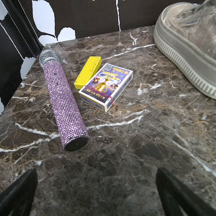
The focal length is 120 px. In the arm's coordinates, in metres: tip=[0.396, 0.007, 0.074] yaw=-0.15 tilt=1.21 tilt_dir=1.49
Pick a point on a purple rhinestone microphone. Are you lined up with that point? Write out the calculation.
Purple rhinestone microphone: pixel (63, 99)
Spot straight below the gripper: (104, 188)
Error right in the picture ~ -0.052 m
Error up in the picture ~ 0.104 m
Picture right, in the arm's axes = (cos(yaw), sin(yaw)) = (cos(-0.15), sin(-0.15)) = (0.989, -0.149)
Picture up, in the arm's axes = (-sin(yaw), cos(yaw)) = (0.149, 0.989)
Move = error right * picture right + error up * picture up = -0.052 * (0.989, -0.149) + 0.104 * (0.149, 0.989) = (-0.036, 0.111) m
Target = tip + move = (0.396, 0.007) + (-0.036, 0.111) = (0.360, 0.118) m
Length of the move = sqrt((-0.036)**2 + 0.111**2) = 0.117 m
Lined up (within 0.02 m)? 0.117 >= 0.02, so no
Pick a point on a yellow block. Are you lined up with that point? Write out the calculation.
Yellow block: pixel (88, 72)
Spot straight below the gripper: (104, 188)
Error right in the picture ~ -0.019 m
Error up in the picture ~ 0.187 m
Picture right, in the arm's axes = (cos(yaw), sin(yaw)) = (cos(-0.15), sin(-0.15)) = (0.989, -0.149)
Picture up, in the arm's axes = (-sin(yaw), cos(yaw)) = (0.149, 0.989)
Move = error right * picture right + error up * picture up = -0.019 * (0.989, -0.149) + 0.187 * (0.149, 0.989) = (0.009, 0.188) m
Target = tip + move = (0.396, 0.007) + (0.009, 0.188) = (0.405, 0.195) m
Length of the move = sqrt(0.009**2 + 0.188**2) = 0.188 m
Lined up (within 0.02 m)? 0.188 >= 0.02, so no
